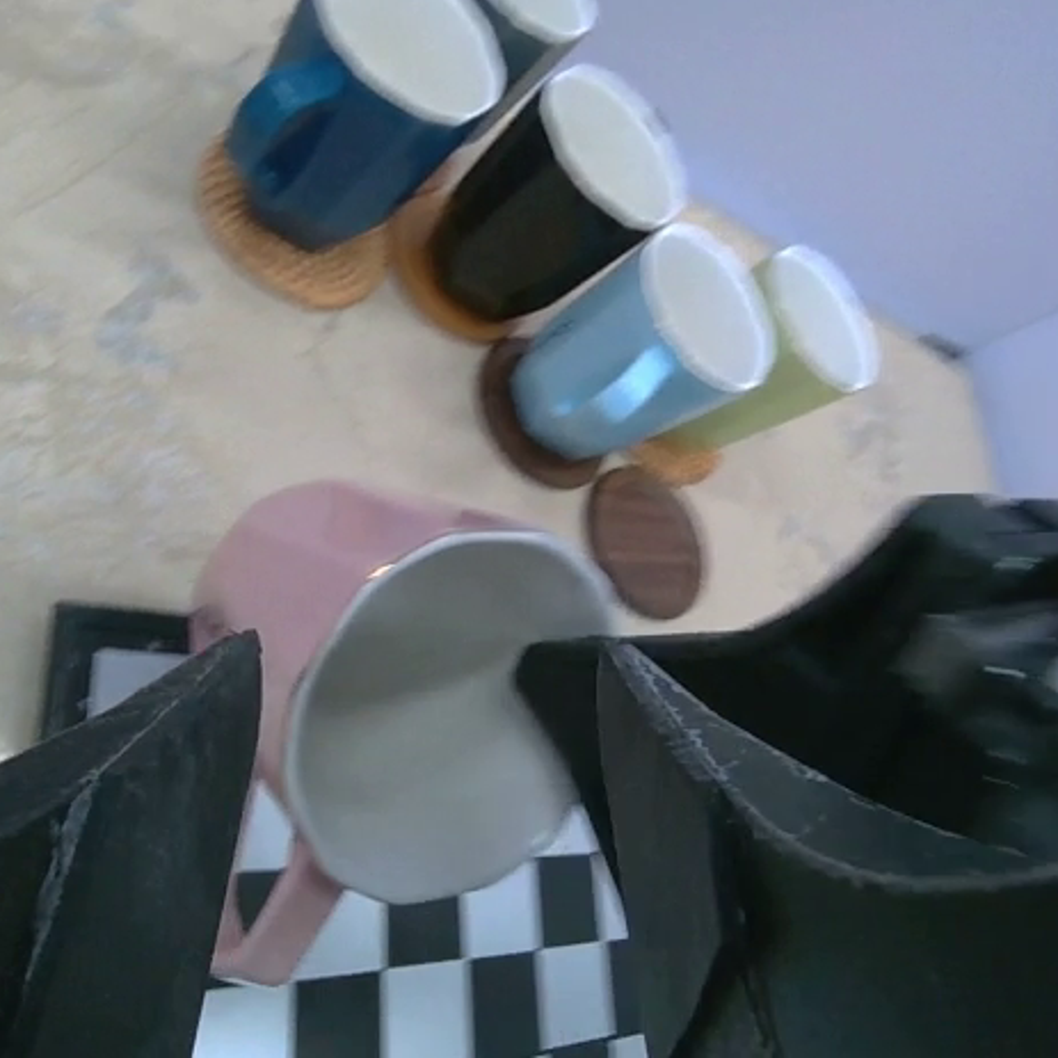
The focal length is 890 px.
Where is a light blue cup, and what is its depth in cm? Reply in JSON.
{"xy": [668, 339], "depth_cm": 37.9}
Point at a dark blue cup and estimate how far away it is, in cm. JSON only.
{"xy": [382, 76], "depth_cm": 32.6}
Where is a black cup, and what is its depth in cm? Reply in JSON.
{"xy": [581, 177], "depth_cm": 37.7}
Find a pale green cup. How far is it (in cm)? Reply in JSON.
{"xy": [830, 359], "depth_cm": 46.6}
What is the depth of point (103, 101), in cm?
39.1
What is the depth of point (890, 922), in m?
0.049
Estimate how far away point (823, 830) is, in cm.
7.4
